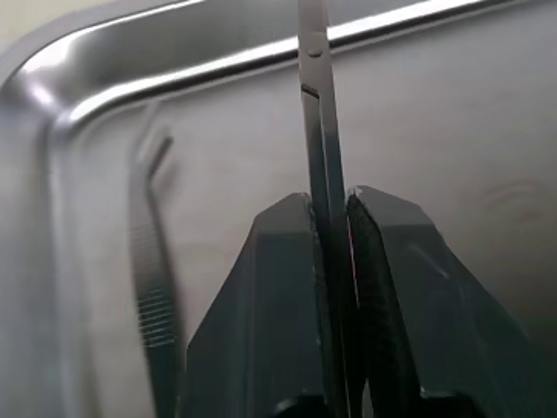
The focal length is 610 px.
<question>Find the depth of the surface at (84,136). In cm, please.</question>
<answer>Around 19.2 cm</answer>
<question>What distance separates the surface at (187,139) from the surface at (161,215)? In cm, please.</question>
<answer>Around 3.0 cm</answer>
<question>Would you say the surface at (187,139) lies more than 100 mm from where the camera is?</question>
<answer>Yes</answer>
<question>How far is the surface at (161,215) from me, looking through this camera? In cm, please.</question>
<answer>Around 18.4 cm</answer>
